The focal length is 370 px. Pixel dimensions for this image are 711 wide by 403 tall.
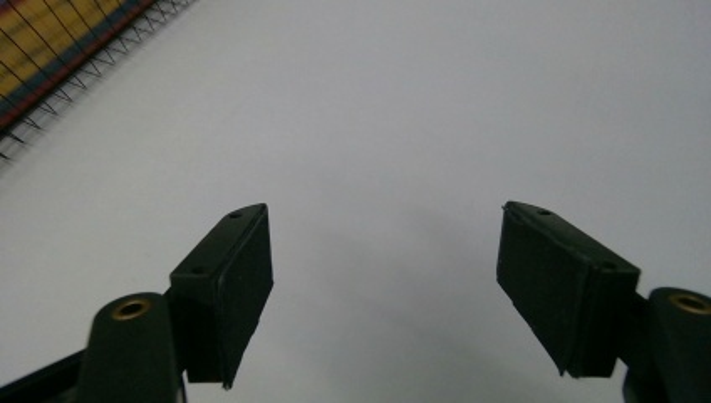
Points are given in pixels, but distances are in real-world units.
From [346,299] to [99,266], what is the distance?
0.130m

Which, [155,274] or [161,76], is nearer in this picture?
[155,274]

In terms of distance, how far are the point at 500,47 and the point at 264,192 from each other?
7.01 inches

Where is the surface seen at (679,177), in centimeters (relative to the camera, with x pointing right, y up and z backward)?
(16.2, 1.2, -18.0)

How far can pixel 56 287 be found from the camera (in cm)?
18.4

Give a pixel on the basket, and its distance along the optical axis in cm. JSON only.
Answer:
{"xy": [51, 76], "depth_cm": 26.6}

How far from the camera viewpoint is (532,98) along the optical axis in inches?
8.45

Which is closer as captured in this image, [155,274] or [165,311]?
[165,311]

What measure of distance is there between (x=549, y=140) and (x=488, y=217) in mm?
61

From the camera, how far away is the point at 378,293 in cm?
16.7

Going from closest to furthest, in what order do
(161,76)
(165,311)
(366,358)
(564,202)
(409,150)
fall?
1. (165,311)
2. (366,358)
3. (564,202)
4. (409,150)
5. (161,76)

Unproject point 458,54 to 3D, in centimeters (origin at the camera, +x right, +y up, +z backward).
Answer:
(6.8, 9.6, -23.9)

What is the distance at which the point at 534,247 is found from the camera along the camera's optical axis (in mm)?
85

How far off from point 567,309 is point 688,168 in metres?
0.170

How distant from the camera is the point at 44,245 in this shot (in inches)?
7.74

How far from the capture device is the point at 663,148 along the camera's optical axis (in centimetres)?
18.9

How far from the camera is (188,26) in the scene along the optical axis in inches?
11.22

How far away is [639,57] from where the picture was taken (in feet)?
0.730
